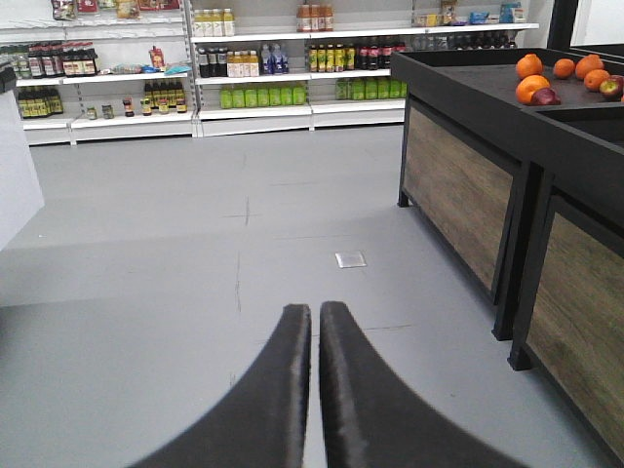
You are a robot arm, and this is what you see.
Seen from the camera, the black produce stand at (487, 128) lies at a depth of 1.37 m.
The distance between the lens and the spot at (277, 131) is 4.00 m.
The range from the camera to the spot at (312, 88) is 4.21 m.
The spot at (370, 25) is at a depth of 4.11 m.
